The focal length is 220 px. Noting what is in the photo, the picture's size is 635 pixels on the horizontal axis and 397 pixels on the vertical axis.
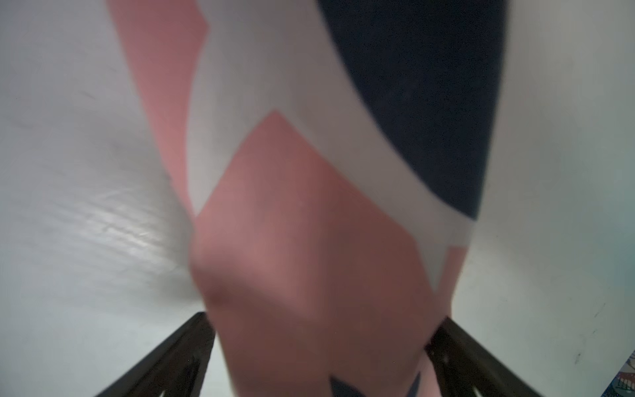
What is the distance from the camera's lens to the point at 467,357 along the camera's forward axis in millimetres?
68

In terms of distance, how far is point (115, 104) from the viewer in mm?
76

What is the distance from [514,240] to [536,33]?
12.9 cm

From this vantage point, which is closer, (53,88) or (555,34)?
(53,88)

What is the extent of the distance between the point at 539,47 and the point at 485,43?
42mm

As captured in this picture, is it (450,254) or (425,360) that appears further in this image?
(450,254)

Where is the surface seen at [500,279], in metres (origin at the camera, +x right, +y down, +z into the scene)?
(0.148, 0.062, 0.179)

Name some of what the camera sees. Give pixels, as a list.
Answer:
- pink cloth (309, 223)

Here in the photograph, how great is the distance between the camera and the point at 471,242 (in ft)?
0.507

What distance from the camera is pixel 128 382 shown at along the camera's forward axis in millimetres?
60

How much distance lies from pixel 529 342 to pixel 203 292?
0.316 metres

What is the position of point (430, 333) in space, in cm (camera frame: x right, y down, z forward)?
(4.6, 5.2, 9.0)

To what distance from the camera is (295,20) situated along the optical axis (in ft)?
0.285

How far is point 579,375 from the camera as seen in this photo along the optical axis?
30.8 cm

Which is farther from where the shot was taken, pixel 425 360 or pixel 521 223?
pixel 521 223

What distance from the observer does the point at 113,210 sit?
0.084 meters

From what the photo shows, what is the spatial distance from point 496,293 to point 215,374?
21.4 cm

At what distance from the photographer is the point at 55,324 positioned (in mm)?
88
